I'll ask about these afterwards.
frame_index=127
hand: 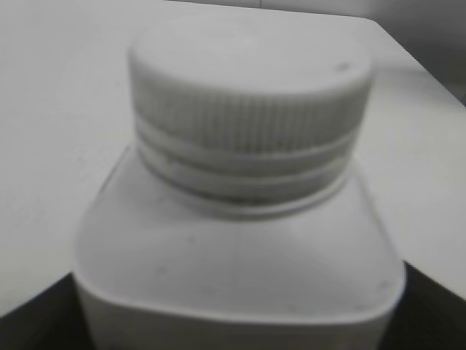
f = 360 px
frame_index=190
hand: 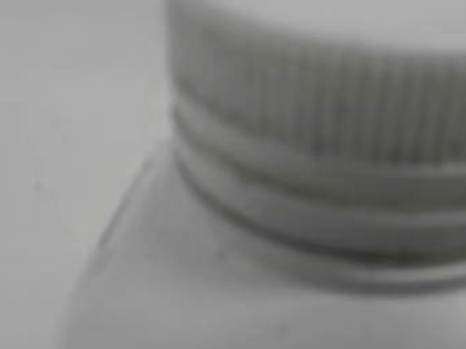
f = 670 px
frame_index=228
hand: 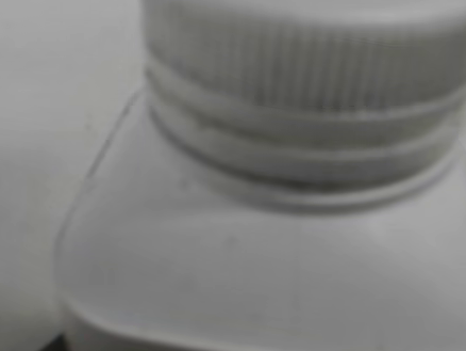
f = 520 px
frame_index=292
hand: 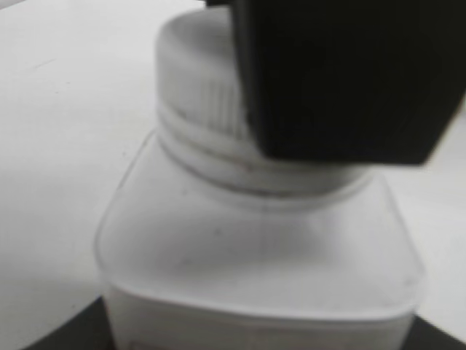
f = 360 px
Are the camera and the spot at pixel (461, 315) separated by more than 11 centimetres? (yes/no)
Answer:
Yes
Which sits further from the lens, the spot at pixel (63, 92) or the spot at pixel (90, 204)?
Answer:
spot at pixel (63, 92)
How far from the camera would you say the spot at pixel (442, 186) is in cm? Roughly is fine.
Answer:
24
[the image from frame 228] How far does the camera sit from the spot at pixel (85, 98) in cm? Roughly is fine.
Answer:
26
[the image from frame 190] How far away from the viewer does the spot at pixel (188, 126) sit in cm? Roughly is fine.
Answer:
28
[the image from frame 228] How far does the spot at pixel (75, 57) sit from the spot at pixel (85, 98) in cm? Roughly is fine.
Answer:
4
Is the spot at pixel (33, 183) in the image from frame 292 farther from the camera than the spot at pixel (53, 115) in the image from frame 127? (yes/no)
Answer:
No
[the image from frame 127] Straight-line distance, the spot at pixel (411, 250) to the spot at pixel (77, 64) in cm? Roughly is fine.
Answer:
33
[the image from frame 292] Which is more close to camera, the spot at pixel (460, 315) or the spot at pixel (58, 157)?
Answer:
spot at pixel (460, 315)
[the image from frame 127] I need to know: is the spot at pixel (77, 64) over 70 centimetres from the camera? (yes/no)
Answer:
No
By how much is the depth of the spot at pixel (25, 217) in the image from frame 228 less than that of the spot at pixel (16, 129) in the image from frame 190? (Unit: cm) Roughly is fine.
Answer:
8
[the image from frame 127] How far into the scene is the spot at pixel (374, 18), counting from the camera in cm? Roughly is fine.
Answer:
60
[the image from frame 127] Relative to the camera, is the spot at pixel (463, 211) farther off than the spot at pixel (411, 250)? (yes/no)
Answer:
Yes
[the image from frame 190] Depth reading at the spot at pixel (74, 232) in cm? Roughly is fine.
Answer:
22
